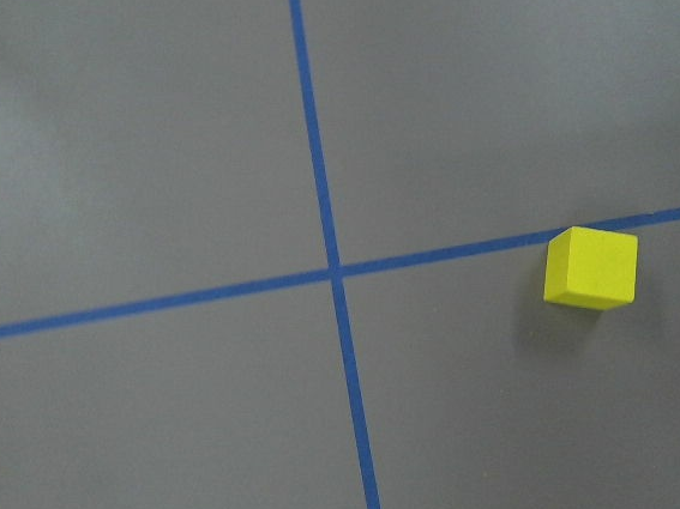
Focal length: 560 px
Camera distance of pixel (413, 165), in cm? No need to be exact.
48 centimeters
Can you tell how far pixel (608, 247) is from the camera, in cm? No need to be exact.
41 centimeters
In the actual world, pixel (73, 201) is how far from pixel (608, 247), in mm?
435 millimeters
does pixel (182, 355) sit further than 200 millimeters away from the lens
Yes
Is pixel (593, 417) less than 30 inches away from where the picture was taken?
Yes
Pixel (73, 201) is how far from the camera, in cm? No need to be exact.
48 centimeters
